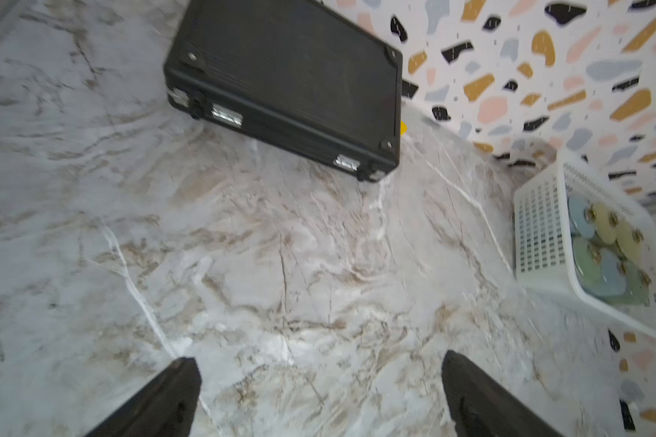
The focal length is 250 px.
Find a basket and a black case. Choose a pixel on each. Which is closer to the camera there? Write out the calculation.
Basket: pixel (543, 245), depth ≈ 43.1 cm
Black case: pixel (273, 69), depth ≈ 30.3 cm
Depths: 30.3 < 43.1
Closer to the camera: black case
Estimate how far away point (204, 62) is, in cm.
26.8
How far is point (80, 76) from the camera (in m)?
0.275
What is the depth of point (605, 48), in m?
0.361
